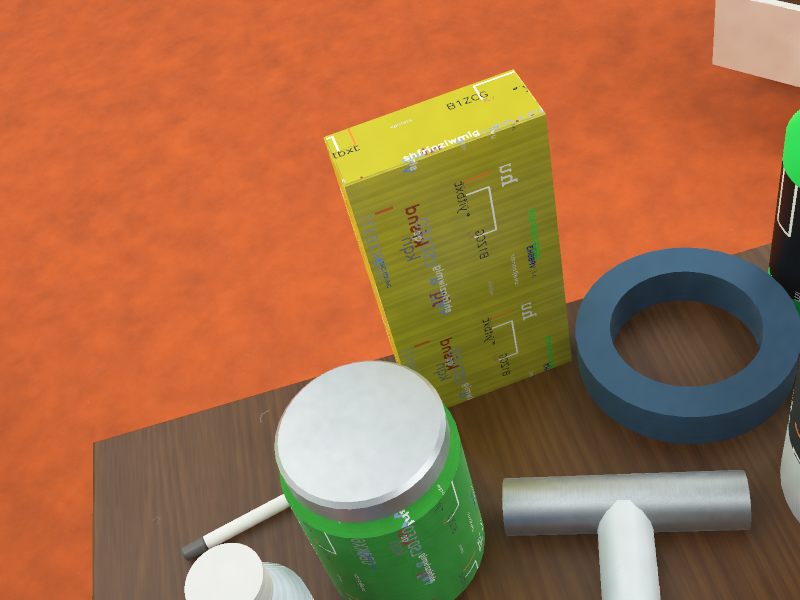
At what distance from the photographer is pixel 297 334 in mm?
1489

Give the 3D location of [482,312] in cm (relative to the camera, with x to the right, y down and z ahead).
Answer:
(4.1, 0.6, 48.2)

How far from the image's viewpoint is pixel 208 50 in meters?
2.064

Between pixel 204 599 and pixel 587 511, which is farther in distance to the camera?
pixel 587 511

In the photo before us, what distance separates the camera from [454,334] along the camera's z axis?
487 mm

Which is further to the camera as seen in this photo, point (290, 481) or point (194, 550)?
point (194, 550)

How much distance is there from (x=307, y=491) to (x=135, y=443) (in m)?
0.203

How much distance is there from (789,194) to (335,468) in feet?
0.842

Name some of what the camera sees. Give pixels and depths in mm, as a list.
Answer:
- box (460,235): 440 mm

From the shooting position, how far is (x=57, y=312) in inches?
63.98

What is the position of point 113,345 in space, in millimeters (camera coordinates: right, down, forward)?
(-454, 72, 1550)

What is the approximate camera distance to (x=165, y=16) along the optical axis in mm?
2191

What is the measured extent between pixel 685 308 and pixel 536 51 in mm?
1384

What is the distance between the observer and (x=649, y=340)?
53.2cm

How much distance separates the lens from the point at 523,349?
1.680 ft

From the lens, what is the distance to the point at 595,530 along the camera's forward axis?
1.481ft

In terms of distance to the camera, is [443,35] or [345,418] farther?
[443,35]

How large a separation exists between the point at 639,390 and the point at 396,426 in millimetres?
147
